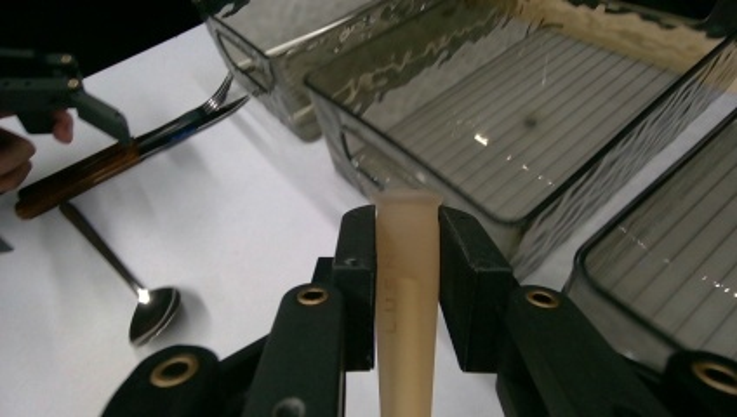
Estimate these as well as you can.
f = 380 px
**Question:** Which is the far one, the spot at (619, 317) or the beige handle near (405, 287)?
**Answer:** The spot at (619, 317).

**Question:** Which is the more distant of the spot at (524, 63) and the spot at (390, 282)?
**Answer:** The spot at (524, 63).

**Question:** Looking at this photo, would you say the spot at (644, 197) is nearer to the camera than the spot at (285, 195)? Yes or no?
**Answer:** Yes.

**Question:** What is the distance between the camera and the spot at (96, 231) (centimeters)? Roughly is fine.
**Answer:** 28 centimetres.

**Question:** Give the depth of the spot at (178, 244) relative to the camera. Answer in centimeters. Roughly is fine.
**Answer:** 26 centimetres.

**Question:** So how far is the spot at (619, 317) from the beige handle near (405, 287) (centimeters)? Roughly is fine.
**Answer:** 8 centimetres.

